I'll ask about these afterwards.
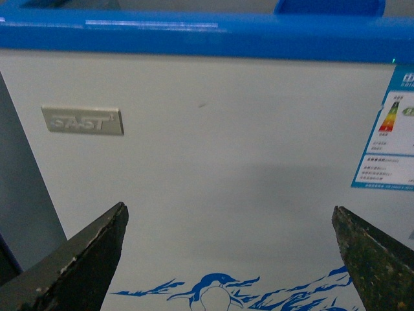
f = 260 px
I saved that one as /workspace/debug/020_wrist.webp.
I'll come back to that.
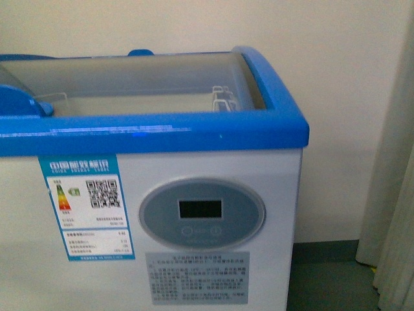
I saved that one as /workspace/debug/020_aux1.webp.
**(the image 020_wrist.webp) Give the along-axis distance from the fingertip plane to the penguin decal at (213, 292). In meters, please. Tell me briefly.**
About 0.132 m, forward only.

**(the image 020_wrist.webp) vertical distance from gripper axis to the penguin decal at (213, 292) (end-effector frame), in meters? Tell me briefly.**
Moving 0.259 m down aligns it.

